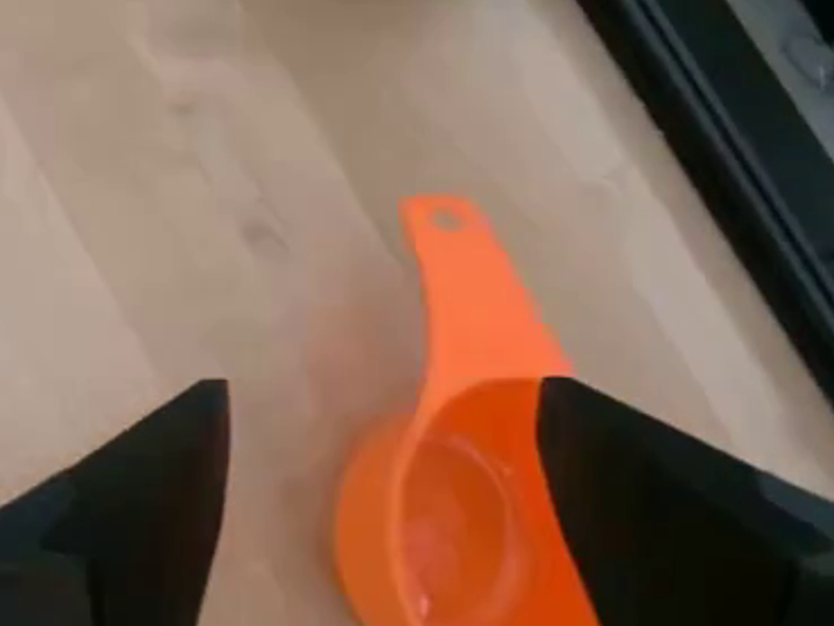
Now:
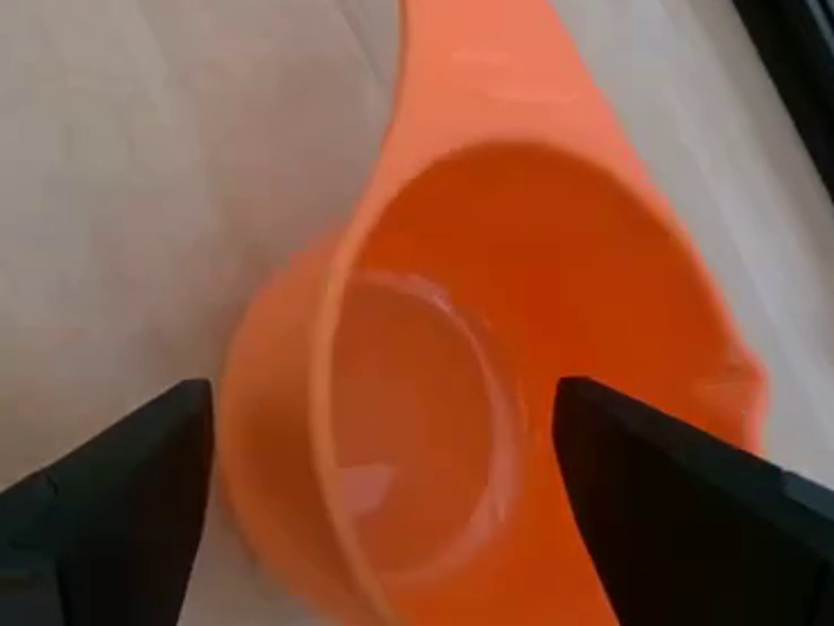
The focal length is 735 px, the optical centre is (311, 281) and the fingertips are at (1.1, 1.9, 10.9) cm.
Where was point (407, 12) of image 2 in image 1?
[429, 304]
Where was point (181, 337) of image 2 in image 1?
[304, 482]
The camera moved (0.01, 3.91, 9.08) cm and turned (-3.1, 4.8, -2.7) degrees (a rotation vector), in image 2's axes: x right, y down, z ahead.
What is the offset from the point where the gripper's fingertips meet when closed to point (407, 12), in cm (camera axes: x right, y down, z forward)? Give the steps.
Match in image 1: (429, 304)
Lens distortion: small
Without the rotation = (429, 304) rotated by (3.1, -4.8, 2.7) degrees = (366, 268)
Disparity in y = 268 - 12 = 256 px
Pixels from centre = 268 - 281 = -13 px
Depth = (focal length · move down - pixels from centre · move ahead) / disparity = (735 · 3.91 - (-13) · 9.08) / 256 = (2873.85 - (-118.04)) / 256 = 2991.89 / 256 = 11.7 cm
Right of the camera = (x - centre x) · depth / focal length = (407 - 311) · 11.7 / 735 = 1.5 cm
Down from the camera = (y - centre y) · depth / focal length = (12 - 281) · 11.7 / 735 = -4.3 cm
Offset = (right, down, depth) - fingertips = (1.5, -4.3, 11.7) - (1.1, 1.9, 10.9) = (0.4, -6.2, 0.8) cm
Would the fingertips close on that exact spot? no
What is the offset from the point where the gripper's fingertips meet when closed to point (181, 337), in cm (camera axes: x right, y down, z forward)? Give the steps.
Match in image 1: (304, 482)
Lens distortion: small
Without the rotation = (304, 482) rotated by (3.1, -4.8, 2.7) degrees = (234, 439)
Disparity in y = 439 - 337 = 102 px
Pixels from centre = 439 - 281 = 158 px
Depth = (focal length · move down - pixels from centre · move ahead) / disparity = (735 · 3.91 - 158 · 9.08) / 102 = (2873.85 - 1434.64) / 102 = 1439.21 / 102 = 14.1 cm
Right of the camera = (x - centre x) · depth / focal length = (181 - 311) · 14.1 / 735 = -2.5 cm
Down from the camera = (y - centre y) · depth / focal length = (337 - 281) · 14.1 / 735 = 1.1 cm
Offset = (right, down, depth) - fingertips = (-2.5, 1.1, 14.1) - (1.1, 1.9, 10.9) = (-3.6, -0.8, 3.2) cm
Would the fingertips close on that exact spot? no
